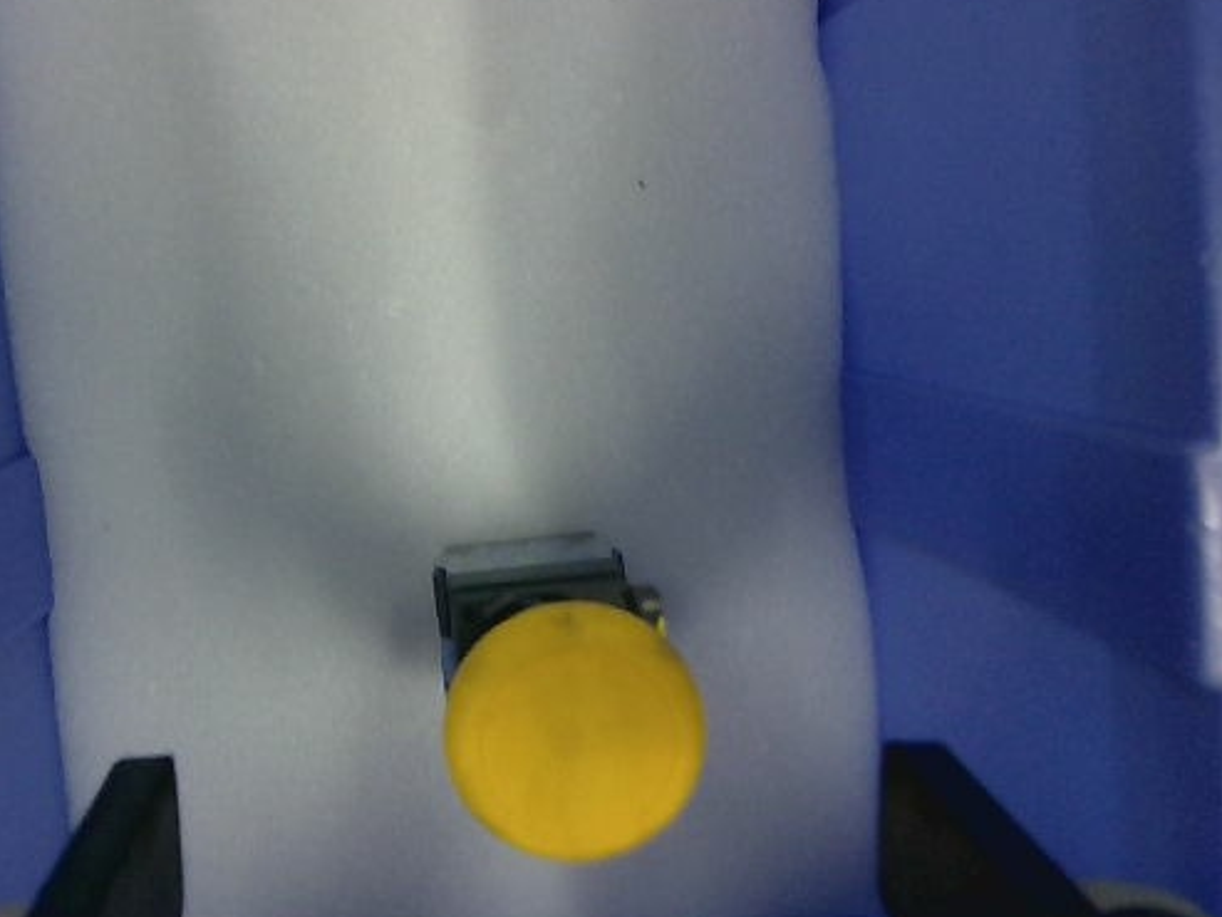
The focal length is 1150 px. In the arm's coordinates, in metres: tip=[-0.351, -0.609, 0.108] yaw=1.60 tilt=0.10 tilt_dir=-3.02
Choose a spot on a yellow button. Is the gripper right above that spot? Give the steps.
Yellow button: pixel (576, 724)
Spot straight below the gripper: (522, 772)
Gap right in the picture ≈ 0.008 m
Gap up in the picture ≈ 0.007 m
Picture right, in the arm's axes = (cos(yaw), sin(yaw)) = (cos(1.60), sin(1.60)) = (-0.029, 1.000)
Picture up, in the arm's axes = (-sin(yaw), cos(yaw)) = (-1.000, -0.029)
Move = gap right × picture right + gap up × picture up = 0.008 × (-0.029, 1.000) + 0.007 × (-1.000, -0.029) = (-0.007, 0.008) m
Goal = tip + move = (-0.351, -0.609) + (-0.007, 0.008) = (-0.358, -0.601) m
Length of the move = √((-0.007)² + 0.008²) = 0.011 m
Lined up (within 0.02 m)? 0.011 < 0.02, so yes
